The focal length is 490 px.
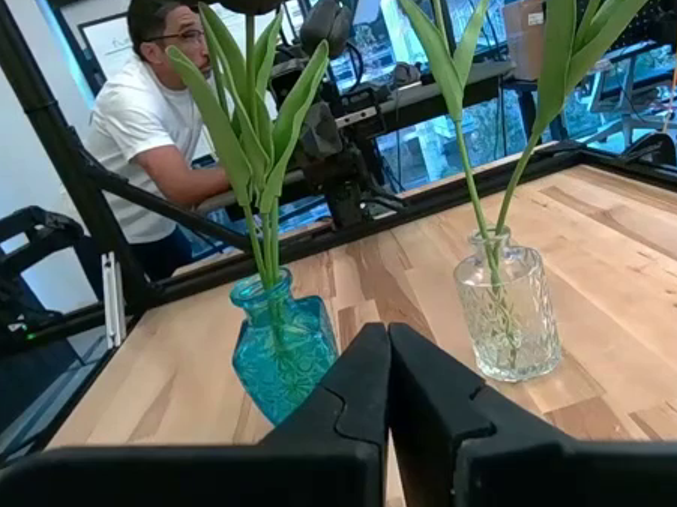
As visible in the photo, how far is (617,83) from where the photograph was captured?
323.3 cm

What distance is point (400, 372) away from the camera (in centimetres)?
8.6

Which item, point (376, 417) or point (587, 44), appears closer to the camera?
point (376, 417)

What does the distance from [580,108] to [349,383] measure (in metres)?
3.778

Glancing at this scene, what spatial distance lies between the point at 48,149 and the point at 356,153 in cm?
43.7

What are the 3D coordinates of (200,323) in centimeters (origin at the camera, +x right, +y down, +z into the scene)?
(-18.9, 9.6, 66.9)

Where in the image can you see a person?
(164, 117)

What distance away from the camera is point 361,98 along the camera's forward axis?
23.68 inches

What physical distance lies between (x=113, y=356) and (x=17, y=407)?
2327mm

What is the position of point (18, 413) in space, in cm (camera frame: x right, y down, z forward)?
(-162.0, 81.1, 246.0)

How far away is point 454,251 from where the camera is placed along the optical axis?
610 millimetres

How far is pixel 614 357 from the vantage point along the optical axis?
0.343m

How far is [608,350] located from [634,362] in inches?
0.84

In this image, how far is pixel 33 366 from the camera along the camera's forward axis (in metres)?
2.704

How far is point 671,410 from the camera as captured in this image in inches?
11.33

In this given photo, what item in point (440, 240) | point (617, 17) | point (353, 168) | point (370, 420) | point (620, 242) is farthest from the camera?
point (353, 168)

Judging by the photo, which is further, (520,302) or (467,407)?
(520,302)

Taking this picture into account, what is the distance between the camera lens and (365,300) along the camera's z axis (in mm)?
566
